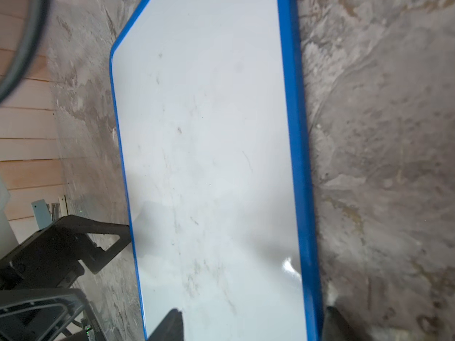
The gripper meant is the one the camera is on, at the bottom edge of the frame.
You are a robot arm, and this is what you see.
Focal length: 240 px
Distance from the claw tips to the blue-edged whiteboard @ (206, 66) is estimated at 12 cm.
